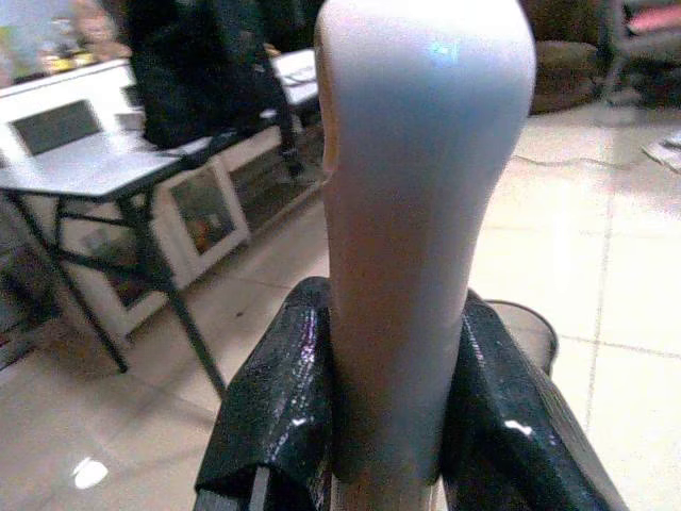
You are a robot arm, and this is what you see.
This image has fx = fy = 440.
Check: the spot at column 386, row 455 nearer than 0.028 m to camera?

No.

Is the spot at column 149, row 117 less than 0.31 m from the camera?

No.

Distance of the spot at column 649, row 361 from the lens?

0.916 m.

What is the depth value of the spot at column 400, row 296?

0.055 m.

